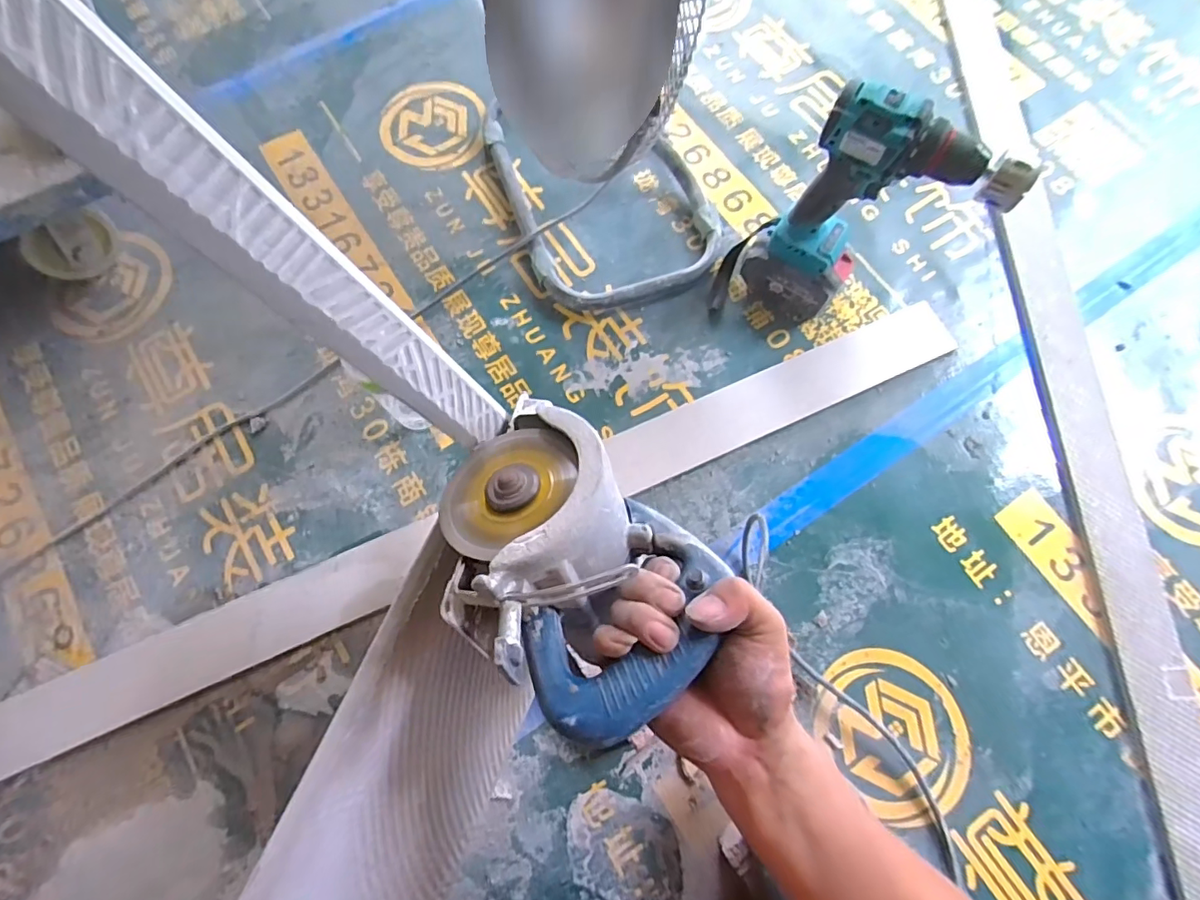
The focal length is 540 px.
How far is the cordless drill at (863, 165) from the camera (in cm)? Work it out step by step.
Endpoints: (931, 101), (796, 322)
True span ≈ 27.9 cm
Apparent span = √((931 - 796)² + (322 - 101)²) = 259 px
Distance from the camera = focal length × true span / apparent span = 540 × 27.9 / 259 = 58.2 cm
